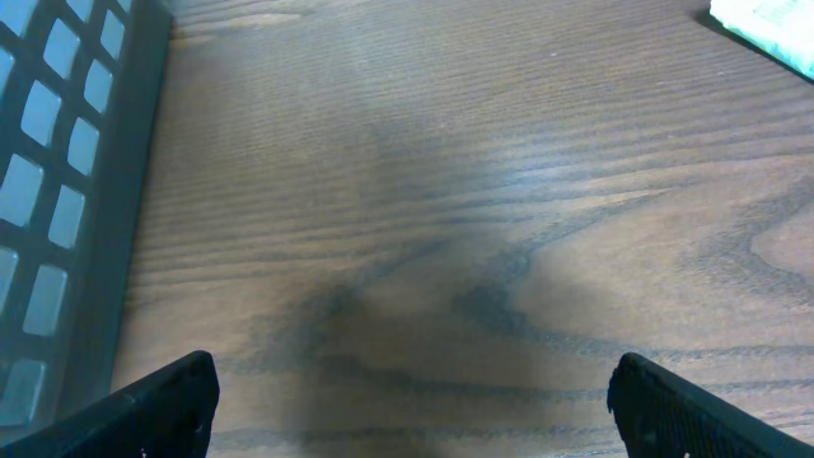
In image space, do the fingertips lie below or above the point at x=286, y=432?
Above.
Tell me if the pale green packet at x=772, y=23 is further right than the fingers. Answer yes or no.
Yes.
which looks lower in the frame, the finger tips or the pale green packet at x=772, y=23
The finger tips.
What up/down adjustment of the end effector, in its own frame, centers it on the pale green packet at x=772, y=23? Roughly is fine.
Up by 7 cm.
